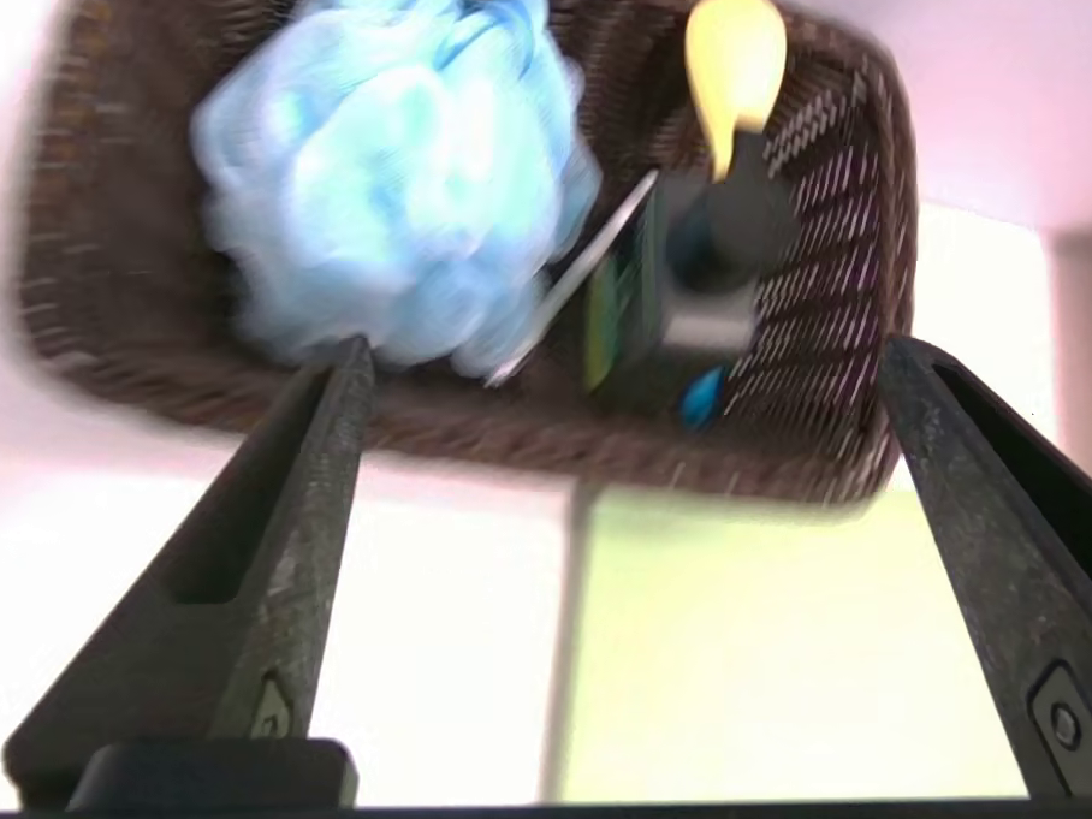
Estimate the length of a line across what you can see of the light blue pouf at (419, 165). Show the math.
True span ~ 13.5 cm
Endpoints: (206, 205), (581, 136)
Span in the image = sqrt((581 - 206)**2 + (205 - 136)**2) = 381 px
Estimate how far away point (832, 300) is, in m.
0.321
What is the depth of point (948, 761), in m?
0.360
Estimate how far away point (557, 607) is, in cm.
33.8
